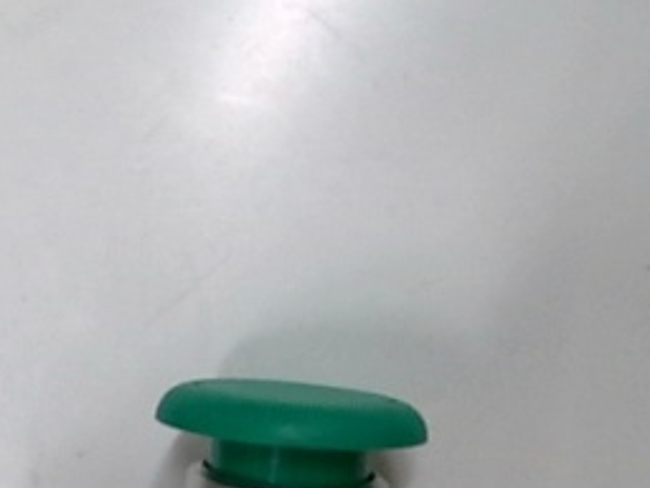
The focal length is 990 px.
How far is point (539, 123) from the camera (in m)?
0.161
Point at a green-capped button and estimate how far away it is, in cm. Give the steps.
Position in the image: (280, 435)
Edges: (177, 427), (407, 447)
Apparent size = √((407 - 177)² + (447 - 427)²) = 231 px
Real size ≈ 3.0 cm
Distance from the camera = focal length × real size / apparent size = 990 × 3.0 / 231 = 12.9 cm
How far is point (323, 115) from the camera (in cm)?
16.0
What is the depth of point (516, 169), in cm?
16.1
